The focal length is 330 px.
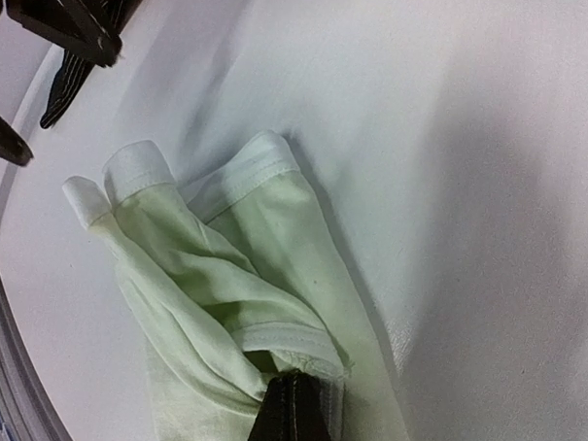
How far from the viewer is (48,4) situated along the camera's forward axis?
95 mm

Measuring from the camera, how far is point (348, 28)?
0.122m

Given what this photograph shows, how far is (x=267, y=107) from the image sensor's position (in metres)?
0.131

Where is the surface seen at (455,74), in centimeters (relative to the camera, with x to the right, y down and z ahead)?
(5.5, -5.0, 9.8)

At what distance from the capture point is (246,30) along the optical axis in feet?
0.496

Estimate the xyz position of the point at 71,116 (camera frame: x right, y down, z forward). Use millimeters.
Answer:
(-195, -92, 239)

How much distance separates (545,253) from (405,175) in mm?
49

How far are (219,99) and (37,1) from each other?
100mm

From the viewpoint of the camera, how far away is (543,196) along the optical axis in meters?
0.078

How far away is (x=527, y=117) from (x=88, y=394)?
0.792 feet

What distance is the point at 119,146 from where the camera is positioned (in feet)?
0.591

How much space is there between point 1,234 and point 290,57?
388mm

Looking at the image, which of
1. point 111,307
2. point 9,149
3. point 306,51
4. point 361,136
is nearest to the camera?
point 9,149

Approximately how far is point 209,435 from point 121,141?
0.544 feet

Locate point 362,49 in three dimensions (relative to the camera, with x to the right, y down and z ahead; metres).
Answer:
(0.027, -0.067, 0.117)

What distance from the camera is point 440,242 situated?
0.295 ft

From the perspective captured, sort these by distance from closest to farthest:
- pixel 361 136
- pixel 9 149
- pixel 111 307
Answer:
pixel 9 149, pixel 361 136, pixel 111 307

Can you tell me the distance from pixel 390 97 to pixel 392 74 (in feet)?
0.033

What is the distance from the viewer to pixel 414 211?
95 millimetres

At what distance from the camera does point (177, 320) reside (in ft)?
0.286

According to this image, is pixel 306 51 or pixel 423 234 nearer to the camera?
pixel 423 234

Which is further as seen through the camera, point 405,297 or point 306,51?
point 306,51
